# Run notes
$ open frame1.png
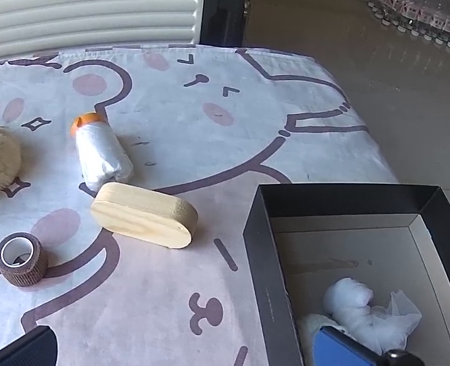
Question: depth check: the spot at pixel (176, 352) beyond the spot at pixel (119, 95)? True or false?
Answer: False

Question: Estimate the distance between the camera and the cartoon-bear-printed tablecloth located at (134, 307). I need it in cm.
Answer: About 29.4 centimetres.

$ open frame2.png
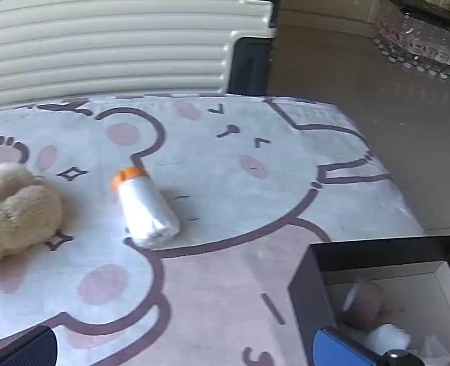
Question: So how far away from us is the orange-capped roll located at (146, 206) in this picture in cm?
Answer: It's about 36.6 centimetres away.

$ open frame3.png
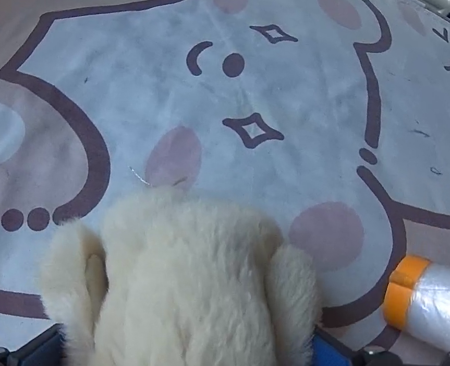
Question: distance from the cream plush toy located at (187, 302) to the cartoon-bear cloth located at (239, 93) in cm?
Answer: They're about 17.1 centimetres apart.

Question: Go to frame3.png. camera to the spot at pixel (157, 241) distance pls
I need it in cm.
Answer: Close to 11.6 centimetres.

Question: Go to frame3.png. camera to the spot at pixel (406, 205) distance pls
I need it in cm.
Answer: Close to 24.1 centimetres.

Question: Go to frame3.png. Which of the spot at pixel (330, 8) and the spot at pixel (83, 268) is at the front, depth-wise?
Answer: That's the spot at pixel (83, 268).

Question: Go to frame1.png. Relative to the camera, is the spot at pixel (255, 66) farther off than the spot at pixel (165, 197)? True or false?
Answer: True

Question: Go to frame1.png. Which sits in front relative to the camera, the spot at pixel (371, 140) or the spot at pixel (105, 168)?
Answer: Looks like the spot at pixel (105, 168).

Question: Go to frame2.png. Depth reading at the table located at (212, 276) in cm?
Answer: The depth is 36.0 centimetres.

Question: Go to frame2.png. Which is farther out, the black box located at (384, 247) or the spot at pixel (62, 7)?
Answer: The spot at pixel (62, 7) is the more distant one.

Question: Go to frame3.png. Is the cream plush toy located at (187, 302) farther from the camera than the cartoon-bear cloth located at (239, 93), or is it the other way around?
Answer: The more distant is the cartoon-bear cloth.

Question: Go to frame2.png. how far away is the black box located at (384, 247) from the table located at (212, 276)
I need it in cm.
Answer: roughly 16.7 centimetres

